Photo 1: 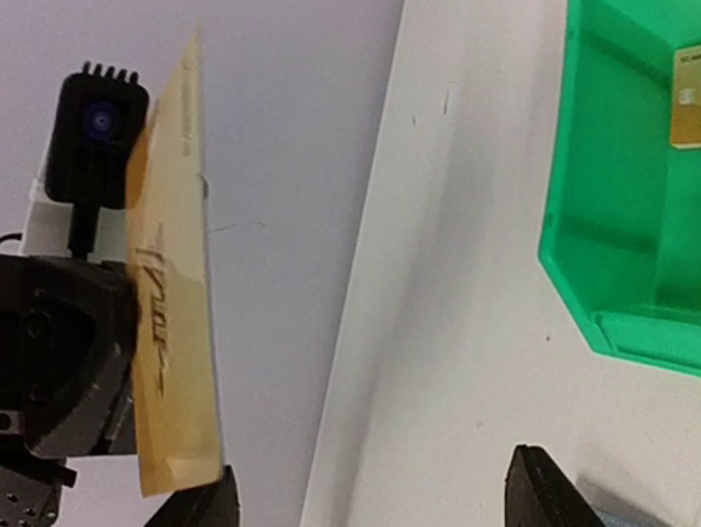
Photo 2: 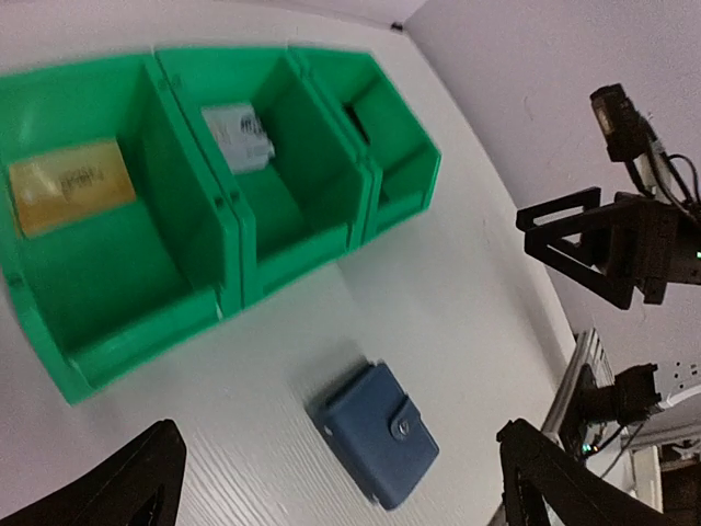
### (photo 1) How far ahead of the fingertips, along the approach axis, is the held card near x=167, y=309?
Approximately 0.010 m.

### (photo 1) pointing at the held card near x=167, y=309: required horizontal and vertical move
The offset is 0.032 m left and 0.035 m up.

